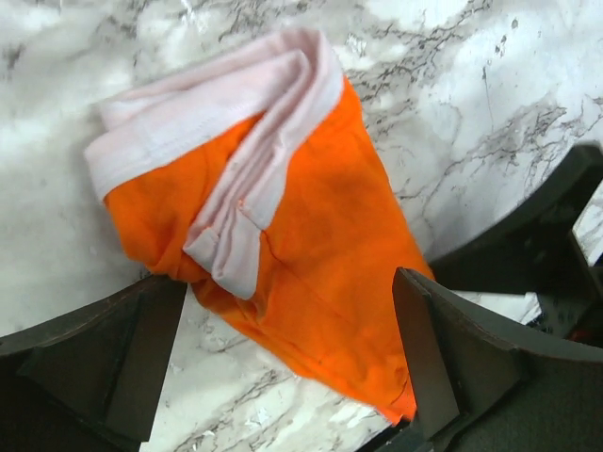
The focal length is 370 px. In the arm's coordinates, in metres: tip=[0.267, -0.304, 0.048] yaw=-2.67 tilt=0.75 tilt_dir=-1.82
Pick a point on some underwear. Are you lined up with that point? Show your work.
Underwear: at (237, 173)
Spot straight below the gripper: (270, 263)
Error right in the picture ≈ -0.011 m
Error up in the picture ≈ 0.039 m
Picture right, in the arm's axes = (cos(yaw), sin(yaw)) = (cos(-2.67), sin(-2.67)) = (-0.891, -0.454)
Picture up, in the arm's axes = (-sin(yaw), cos(yaw)) = (0.454, -0.891)
Move = error right × picture right + error up × picture up = -0.011 × (-0.891, -0.454) + 0.039 × (0.454, -0.891) = (0.028, -0.030) m
Goal = tip + move = (0.267, -0.304) + (0.028, -0.030) = (0.295, -0.334) m
Distance to move = √(0.028² + (-0.030)²) = 0.041 m
Lined up (within 0.02 m)? 0.041 ≥ 0.02, so no
